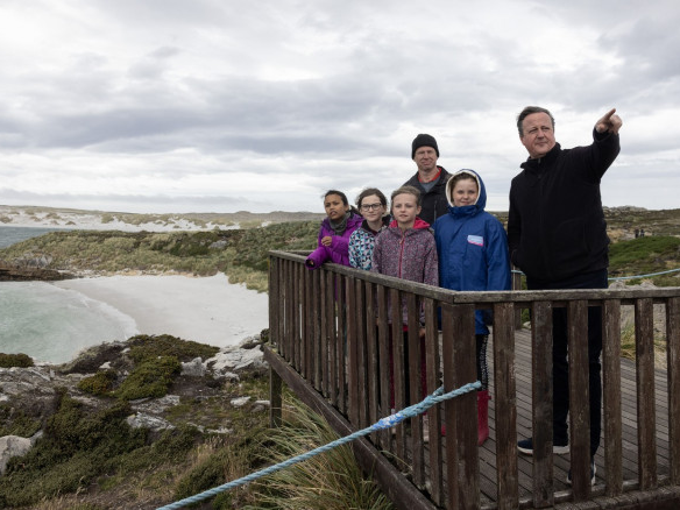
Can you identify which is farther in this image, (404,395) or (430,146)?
(430,146)

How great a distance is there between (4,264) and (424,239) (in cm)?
3748

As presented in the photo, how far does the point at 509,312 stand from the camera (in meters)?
2.34

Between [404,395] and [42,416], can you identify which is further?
[42,416]

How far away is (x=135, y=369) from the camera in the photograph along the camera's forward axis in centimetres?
938

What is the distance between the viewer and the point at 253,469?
530cm

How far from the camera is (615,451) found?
2594mm

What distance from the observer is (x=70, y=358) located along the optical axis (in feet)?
41.9

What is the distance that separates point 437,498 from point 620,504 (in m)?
0.94

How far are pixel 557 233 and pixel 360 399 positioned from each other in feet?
5.52

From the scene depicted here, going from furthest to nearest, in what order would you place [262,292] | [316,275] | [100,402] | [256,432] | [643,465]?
[262,292] > [100,402] > [256,432] > [316,275] > [643,465]

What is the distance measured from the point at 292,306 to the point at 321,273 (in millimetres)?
995

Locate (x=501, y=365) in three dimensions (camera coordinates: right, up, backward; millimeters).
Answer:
(753, -514, -2364)

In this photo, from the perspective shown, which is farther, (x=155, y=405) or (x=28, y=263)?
(x=28, y=263)

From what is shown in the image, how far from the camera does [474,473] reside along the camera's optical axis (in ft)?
7.68

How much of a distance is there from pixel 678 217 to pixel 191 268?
50.4 meters

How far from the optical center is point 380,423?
2564 mm

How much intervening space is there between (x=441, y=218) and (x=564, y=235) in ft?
2.73

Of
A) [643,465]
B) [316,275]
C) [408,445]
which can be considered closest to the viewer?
[643,465]

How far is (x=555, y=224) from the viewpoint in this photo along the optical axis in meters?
2.95

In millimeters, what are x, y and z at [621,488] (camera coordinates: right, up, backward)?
(1453, -1207, -2624)

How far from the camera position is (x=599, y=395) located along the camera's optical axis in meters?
2.88

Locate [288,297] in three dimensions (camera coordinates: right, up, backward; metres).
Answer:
(-0.54, -0.44, -5.25)
